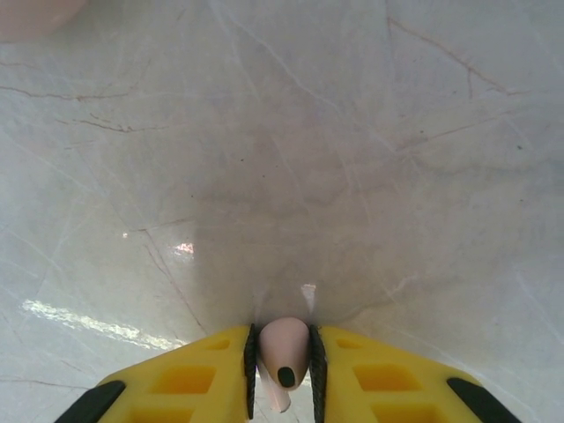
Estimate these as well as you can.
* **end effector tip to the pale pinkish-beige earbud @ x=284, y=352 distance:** 1 cm.
